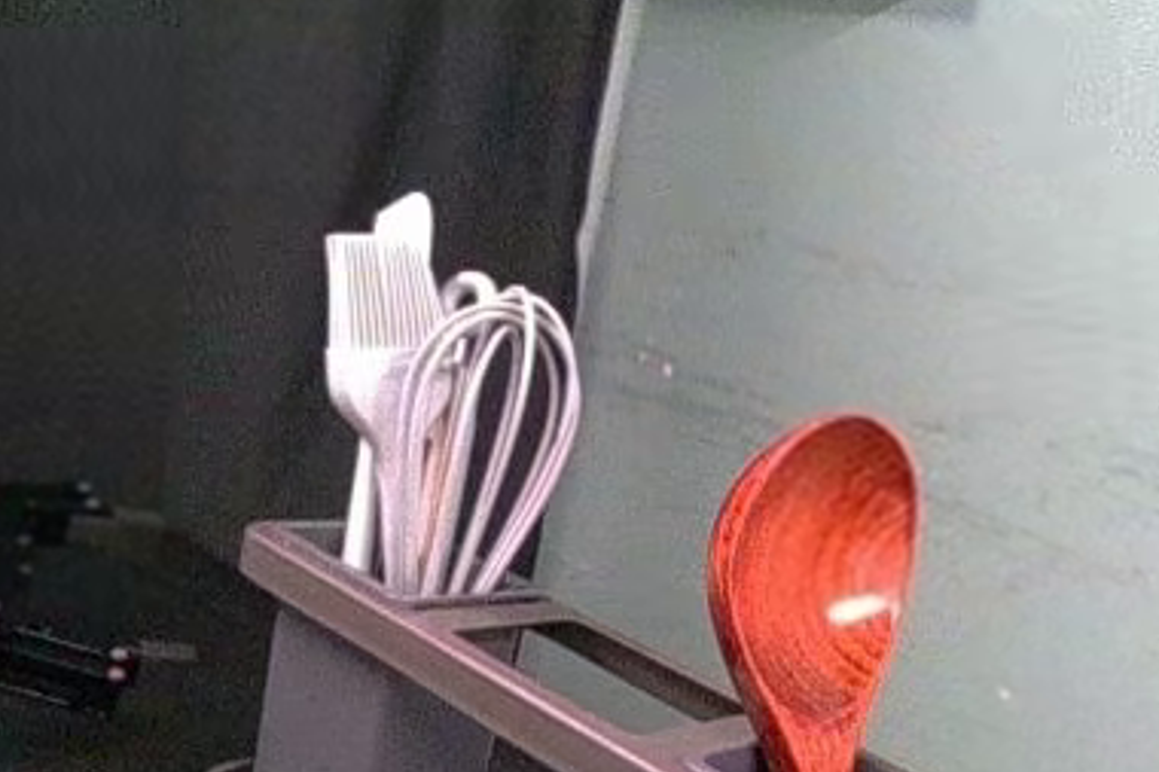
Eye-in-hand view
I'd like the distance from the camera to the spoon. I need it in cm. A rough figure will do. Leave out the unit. 26
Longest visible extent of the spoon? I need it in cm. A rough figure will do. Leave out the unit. 7
